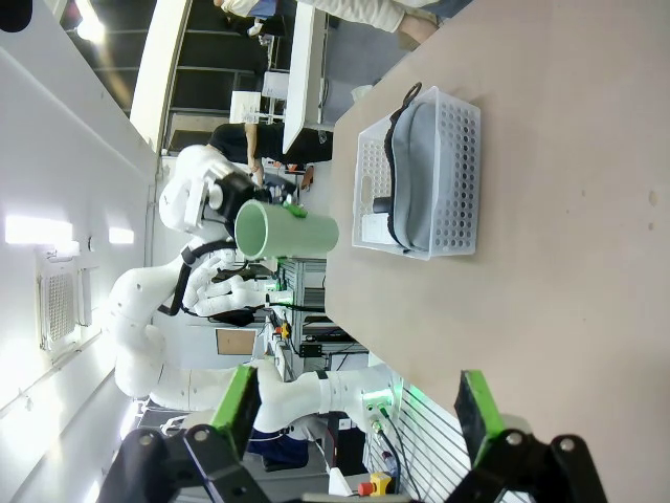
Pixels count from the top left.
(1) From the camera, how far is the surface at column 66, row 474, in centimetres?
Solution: ~208.5 centimetres.
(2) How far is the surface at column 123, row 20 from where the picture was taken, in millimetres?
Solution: ~4491 millimetres.
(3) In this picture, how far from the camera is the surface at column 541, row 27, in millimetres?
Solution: ~317 millimetres.
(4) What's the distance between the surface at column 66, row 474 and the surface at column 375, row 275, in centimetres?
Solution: ~307.6 centimetres.
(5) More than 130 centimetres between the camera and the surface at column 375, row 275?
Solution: No.
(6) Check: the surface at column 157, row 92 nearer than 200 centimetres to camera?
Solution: No.
